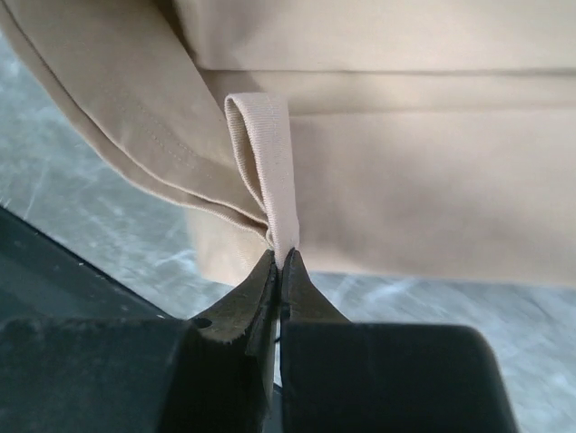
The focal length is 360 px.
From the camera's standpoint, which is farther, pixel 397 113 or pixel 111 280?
pixel 111 280

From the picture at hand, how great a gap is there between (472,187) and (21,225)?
1.038 feet

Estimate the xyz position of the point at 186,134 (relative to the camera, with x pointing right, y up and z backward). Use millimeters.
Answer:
(-53, 42, -185)

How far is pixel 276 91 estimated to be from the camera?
0.665 ft

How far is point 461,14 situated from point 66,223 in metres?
0.286

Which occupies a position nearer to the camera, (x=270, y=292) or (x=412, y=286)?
(x=270, y=292)

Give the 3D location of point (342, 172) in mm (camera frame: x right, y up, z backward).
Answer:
(32, 26, -211)

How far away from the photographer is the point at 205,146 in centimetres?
18.8

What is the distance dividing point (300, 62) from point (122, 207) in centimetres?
15.5

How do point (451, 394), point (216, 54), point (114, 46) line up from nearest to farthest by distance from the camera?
1. point (451, 394)
2. point (114, 46)
3. point (216, 54)

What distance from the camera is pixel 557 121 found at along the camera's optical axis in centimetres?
18.0

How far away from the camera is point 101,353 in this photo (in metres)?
0.032

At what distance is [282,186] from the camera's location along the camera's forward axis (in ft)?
0.473

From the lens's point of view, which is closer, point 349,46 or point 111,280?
point 349,46

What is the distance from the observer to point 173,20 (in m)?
0.194

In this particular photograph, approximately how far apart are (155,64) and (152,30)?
0.019 metres

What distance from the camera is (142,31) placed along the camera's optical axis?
18.3 cm

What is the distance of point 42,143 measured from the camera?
0.808 feet

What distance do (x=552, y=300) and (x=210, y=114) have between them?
0.229 metres

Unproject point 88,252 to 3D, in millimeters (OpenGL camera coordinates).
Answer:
(-150, -27, -269)

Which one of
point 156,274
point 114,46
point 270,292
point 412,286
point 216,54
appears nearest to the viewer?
point 270,292

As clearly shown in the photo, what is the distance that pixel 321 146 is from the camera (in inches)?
8.21

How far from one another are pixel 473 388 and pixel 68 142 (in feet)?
0.907
